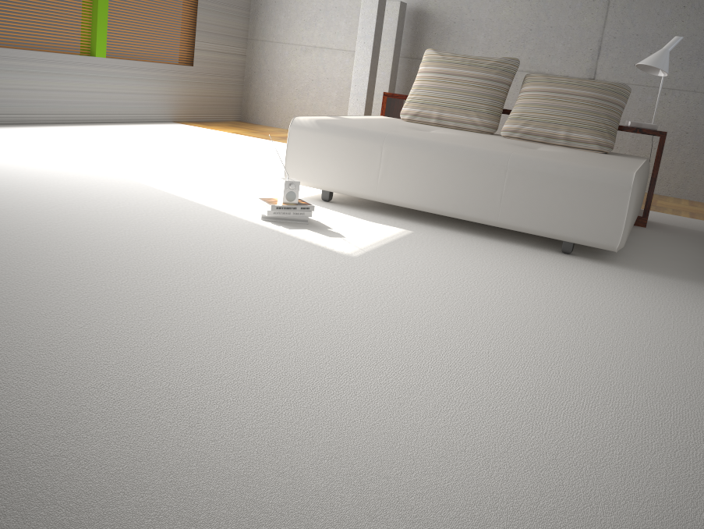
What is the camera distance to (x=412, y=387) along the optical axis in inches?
78.6

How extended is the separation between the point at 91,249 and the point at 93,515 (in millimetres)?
1762

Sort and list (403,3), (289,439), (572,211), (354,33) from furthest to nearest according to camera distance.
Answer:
(354,33) > (403,3) > (572,211) > (289,439)

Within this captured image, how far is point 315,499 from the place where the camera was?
1.44 m

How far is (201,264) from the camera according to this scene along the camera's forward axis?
2.86 meters

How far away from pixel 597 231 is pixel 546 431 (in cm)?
215

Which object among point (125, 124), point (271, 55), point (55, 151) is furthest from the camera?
point (271, 55)

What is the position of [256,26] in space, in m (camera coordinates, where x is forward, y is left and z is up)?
(8.88, 1.26, 3.12)

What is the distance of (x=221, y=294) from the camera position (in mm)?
2545

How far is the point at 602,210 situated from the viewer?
370 cm

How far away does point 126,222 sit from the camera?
3.36 m

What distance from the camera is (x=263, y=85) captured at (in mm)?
9004

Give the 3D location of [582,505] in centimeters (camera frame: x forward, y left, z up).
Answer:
(154, -50, -53)

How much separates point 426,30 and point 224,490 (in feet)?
24.0

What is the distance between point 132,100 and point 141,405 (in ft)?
20.8

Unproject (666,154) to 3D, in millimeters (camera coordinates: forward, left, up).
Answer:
(7100, -3273, 1149)

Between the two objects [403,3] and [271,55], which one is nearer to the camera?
[403,3]

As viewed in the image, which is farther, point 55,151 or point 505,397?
point 55,151

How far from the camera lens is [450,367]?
217cm

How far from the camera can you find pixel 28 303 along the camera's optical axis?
223 cm

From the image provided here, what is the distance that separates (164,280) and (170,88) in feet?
19.1

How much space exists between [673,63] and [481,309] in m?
5.45
